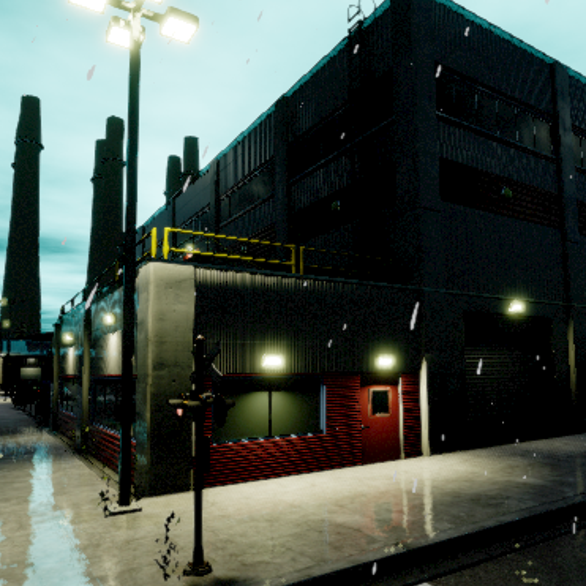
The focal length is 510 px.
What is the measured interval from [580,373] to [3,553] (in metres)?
19.1

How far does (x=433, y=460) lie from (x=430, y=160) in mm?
9104

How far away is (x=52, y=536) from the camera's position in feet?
26.0

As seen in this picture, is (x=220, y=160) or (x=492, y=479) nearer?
(x=492, y=479)

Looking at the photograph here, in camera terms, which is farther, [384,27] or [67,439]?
[67,439]

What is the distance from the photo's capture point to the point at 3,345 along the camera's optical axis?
79.4 m

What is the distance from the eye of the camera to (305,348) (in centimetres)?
1287

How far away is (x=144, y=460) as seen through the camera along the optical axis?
10.4 metres

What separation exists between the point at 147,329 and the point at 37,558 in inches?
191

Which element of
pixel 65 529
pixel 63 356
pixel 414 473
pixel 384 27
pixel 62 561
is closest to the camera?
pixel 62 561

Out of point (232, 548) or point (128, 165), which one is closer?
point (232, 548)

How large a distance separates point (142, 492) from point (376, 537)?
5313 millimetres

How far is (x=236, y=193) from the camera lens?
28.1m

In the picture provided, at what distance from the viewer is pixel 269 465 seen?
1190cm

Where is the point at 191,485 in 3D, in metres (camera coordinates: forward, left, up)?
(10.69, 2.14, -4.13)

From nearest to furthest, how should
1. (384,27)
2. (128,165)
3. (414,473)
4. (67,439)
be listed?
(128,165) → (414,473) → (384,27) → (67,439)

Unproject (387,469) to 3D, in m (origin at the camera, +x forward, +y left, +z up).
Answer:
(12.44, -2.41, -4.48)

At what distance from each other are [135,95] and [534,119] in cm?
1612

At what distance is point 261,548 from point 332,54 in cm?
1870

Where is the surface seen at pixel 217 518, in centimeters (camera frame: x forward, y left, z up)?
(861, 130, -391)

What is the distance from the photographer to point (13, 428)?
79.0ft

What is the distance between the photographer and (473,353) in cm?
1662

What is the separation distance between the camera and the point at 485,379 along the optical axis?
16.8m
